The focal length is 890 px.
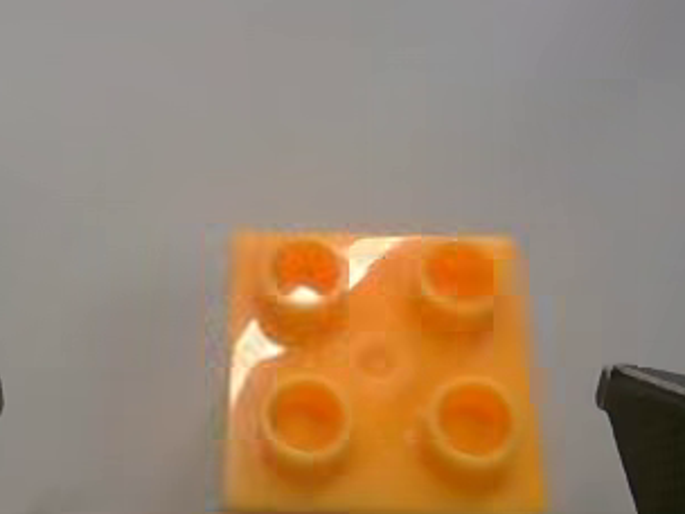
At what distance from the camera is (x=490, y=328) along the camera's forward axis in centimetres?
9.7

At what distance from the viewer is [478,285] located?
0.100 metres

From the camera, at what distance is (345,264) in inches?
3.87

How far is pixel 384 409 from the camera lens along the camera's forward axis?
0.302 feet

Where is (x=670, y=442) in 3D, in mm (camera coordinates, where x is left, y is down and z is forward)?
(-32, 19, 93)

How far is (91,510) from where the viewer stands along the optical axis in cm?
10.9

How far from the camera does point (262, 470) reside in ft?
0.289

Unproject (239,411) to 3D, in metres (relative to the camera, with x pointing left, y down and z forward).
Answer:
(0.011, 0.016, 0.091)

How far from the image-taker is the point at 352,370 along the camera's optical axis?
94 millimetres

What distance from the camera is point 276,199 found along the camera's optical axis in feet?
0.471

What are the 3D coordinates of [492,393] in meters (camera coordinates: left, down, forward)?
(-0.014, 0.014, 0.090)

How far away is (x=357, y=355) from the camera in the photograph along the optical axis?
9.5cm
